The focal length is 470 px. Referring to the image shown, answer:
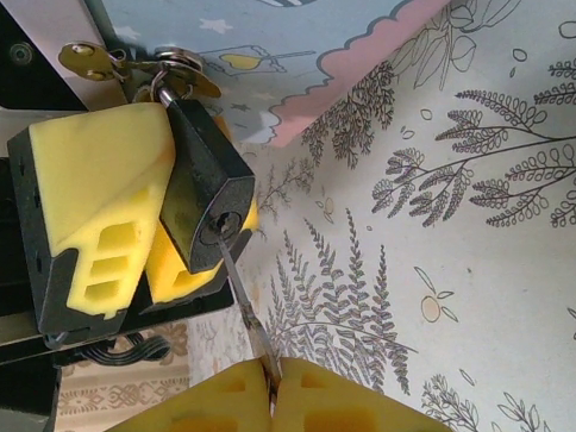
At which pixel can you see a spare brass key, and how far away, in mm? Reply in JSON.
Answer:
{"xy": [91, 60], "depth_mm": 104}

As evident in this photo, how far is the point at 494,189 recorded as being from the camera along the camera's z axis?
11.7 cm

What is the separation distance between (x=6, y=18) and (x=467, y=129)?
169 mm

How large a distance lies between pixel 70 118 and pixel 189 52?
0.03 metres

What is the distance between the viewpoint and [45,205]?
4.18 inches

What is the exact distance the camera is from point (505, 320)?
11.5 cm

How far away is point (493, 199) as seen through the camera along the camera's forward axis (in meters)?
0.12

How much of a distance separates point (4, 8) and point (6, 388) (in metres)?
0.17

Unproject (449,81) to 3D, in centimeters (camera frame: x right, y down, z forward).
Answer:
(4.5, -3.7, 13.0)

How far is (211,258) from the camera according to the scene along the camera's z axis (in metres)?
0.12

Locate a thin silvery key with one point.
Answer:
(245, 302)

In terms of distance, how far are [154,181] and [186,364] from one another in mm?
633

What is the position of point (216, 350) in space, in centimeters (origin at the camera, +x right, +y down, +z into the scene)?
(-6.8, 12.7, 43.6)

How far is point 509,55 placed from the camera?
0.363 feet

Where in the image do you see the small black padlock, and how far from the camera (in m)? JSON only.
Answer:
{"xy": [200, 188], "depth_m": 0.101}

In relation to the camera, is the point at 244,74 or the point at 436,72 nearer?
the point at 244,74

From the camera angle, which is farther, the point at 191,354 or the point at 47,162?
the point at 191,354

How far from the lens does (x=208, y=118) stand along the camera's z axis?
0.343 feet

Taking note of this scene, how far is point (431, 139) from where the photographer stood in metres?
0.14

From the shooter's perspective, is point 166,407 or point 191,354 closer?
point 166,407
